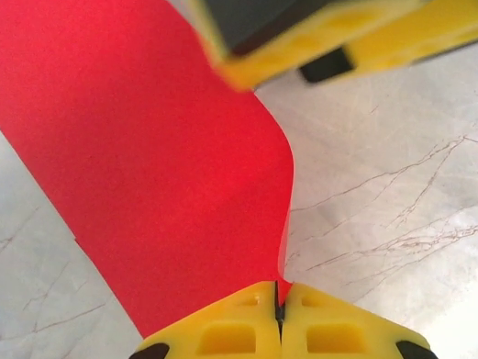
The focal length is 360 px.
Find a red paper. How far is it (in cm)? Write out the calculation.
Location: (164, 166)
Opposite edges: (43, 188), (211, 71)
Span in pixels = sqrt((211 - 43)^2 + (188 - 71)^2) = 205 px
Actual span: about 9.0 cm
Distance = focal length * actual span / span in pixels = 360 * 9.0 / 205 = 15.8 cm
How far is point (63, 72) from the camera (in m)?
0.161
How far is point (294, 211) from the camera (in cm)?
14.8
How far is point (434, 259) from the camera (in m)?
0.141
